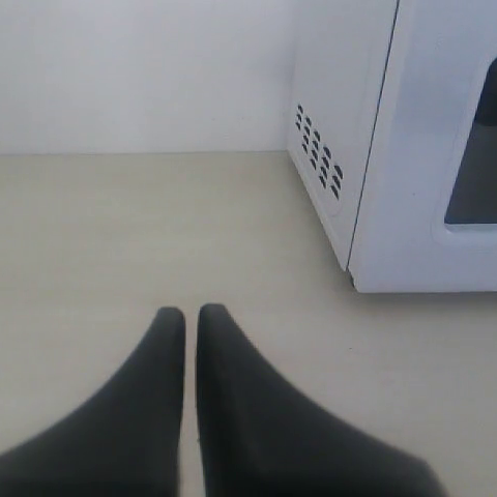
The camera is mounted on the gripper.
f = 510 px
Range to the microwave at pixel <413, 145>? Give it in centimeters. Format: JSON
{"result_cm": 24.2}
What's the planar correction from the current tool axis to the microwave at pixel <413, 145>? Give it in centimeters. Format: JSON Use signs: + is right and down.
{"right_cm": 10.2, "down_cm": -2.2}
